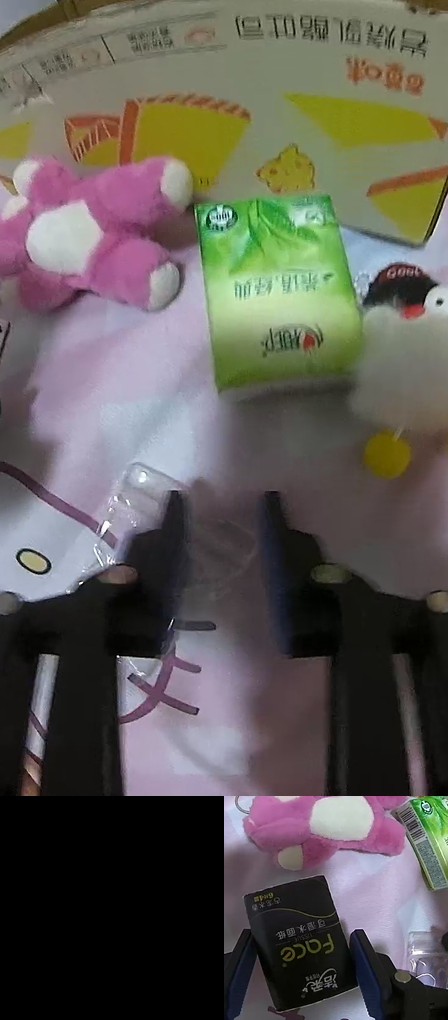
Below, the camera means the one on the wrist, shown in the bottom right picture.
gripper aperture needed for the black tissue pack seen at [299, 942] in inches?
1.8 in

Compute the norm of the vector from the black tissue pack seen at [299, 942] to the pink plush bear seen at [325, 819]. Use inches.
3.0 in

So how far away from us is the black tissue pack seen at [299, 942] in this picture in inches?
4.1 in

